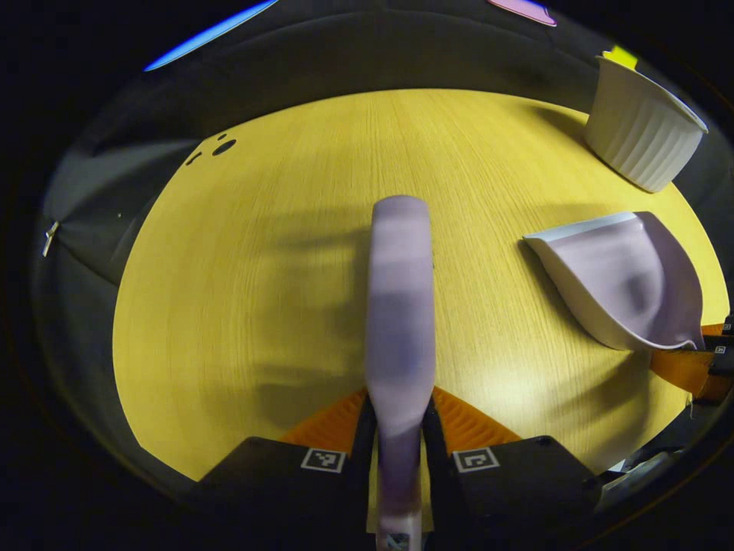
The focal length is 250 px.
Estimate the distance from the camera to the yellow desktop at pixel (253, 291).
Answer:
207 millimetres
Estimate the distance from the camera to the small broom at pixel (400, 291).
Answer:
123 millimetres
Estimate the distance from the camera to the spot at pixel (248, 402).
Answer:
162 millimetres
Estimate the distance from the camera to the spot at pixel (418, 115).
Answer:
305 millimetres
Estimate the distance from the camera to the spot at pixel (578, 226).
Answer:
172 millimetres
